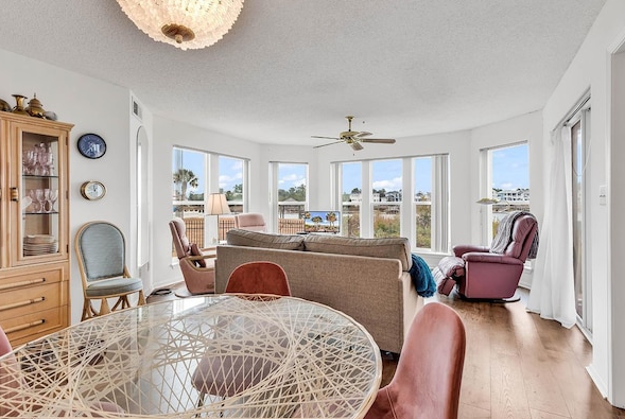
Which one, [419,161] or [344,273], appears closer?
[344,273]

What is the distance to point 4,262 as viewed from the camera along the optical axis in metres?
2.14

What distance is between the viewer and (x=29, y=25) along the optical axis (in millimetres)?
2069

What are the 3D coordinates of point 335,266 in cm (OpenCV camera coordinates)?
(19, 47, 254)

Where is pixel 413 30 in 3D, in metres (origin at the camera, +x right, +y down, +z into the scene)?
(0.70, -1.25, 2.13)

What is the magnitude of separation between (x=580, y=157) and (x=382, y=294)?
2.26m

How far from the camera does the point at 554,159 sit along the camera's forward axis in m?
3.18

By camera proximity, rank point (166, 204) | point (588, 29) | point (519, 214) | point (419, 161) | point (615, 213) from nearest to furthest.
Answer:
1. point (615, 213)
2. point (588, 29)
3. point (519, 214)
4. point (166, 204)
5. point (419, 161)

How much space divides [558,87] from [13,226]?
492cm

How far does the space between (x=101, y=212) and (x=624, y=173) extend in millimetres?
4141

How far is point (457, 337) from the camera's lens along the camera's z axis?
0.89m

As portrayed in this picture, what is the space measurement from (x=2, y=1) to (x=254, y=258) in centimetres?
239

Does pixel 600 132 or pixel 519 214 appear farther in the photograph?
pixel 519 214

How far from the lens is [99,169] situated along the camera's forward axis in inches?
122

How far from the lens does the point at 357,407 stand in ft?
2.51

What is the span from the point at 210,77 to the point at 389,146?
396 centimetres

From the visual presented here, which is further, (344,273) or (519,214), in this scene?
(519,214)

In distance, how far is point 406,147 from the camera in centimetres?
586

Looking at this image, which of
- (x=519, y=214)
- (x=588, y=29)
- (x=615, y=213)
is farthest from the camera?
(x=519, y=214)

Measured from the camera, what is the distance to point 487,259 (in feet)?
11.8

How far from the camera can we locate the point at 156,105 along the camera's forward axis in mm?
3842

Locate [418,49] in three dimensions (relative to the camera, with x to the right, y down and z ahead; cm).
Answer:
(83, -125, 239)

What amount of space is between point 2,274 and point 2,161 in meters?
0.78
